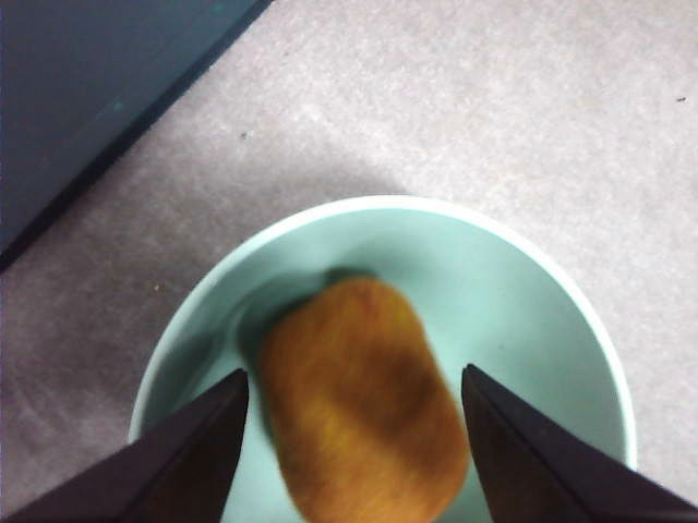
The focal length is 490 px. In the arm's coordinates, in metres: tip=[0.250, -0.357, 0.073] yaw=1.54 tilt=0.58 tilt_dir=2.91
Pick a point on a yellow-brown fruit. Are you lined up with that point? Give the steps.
Yellow-brown fruit: pixel (360, 404)
Going straight down, the gripper lands at: (359, 380)
Error right in the image ≈ 0.000 m
Error up in the image ≈ -0.006 m
Image right, in the arm's axes = (cos(yaw), sin(yaw)) = (cos(1.54), sin(1.54)) = (0.031, 1.000)
Image up, in the arm's axes = (-sin(yaw), cos(yaw)) = (-1.000, 0.031)
Move = error right * image right + error up * image up = 0.000 * (0.031, 1.000) + (-0.006) * (-1.000, 0.031) = (0.006, 0.000) m
Goal = tip + move = (0.250, -0.357) + (0.006, 0.000) = (0.256, -0.357) m
Distance to move = sqrt(0.006^2 + 0.000^2) = 0.006 m
Lined up (within 0.02 m)? 0.006 < 0.02, so yes
